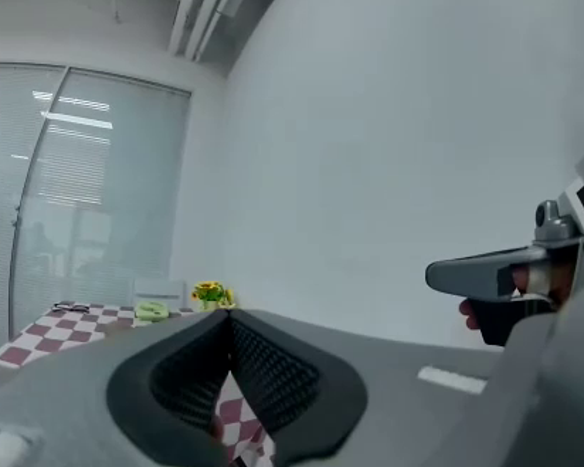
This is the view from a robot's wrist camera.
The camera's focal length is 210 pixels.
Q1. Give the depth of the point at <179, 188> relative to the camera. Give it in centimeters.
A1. 131 cm

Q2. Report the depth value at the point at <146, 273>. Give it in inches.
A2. 46 in

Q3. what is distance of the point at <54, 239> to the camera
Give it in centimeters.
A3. 80 cm

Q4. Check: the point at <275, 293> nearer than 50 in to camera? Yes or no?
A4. yes

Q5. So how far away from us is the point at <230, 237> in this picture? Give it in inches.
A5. 44 in

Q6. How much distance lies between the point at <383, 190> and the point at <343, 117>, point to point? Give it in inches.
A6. 10 in

